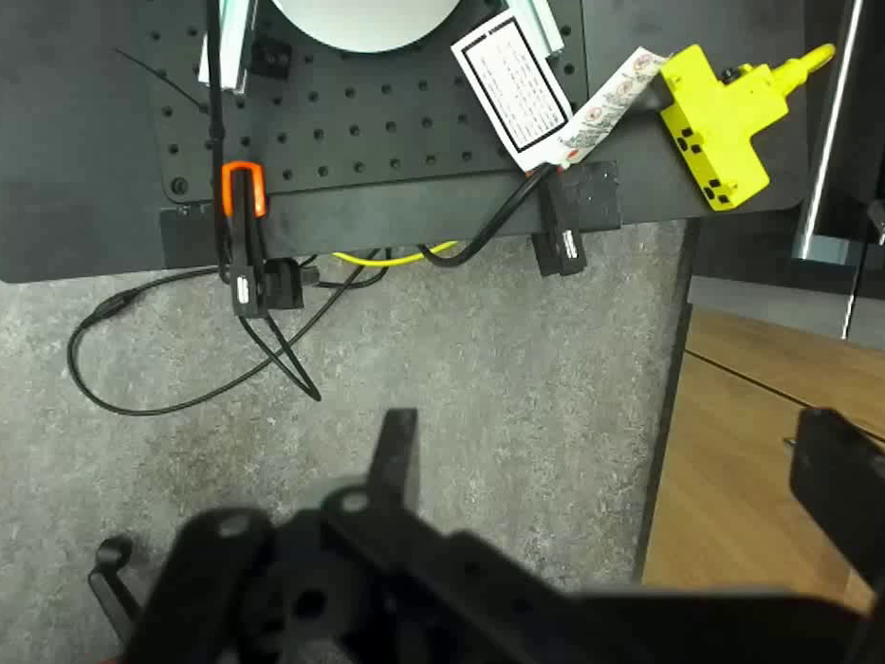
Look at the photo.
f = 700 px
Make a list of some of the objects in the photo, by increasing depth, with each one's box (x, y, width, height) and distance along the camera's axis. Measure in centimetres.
1. white paper tag: [541, 47, 128, 119], 41.3 cm
2. yellow plastic tool: [661, 44, 174, 168], 46.2 cm
3. black clamp: [248, 35, 45, 47], 47.5 cm
4. white paper tag: [452, 9, 118, 162], 47.9 cm
5. black perforated metal plate: [138, 0, 450, 202], 49.5 cm
6. black clamp: [531, 162, 90, 115], 49.5 cm
7. orange and black clamp: [220, 160, 84, 158], 49.6 cm

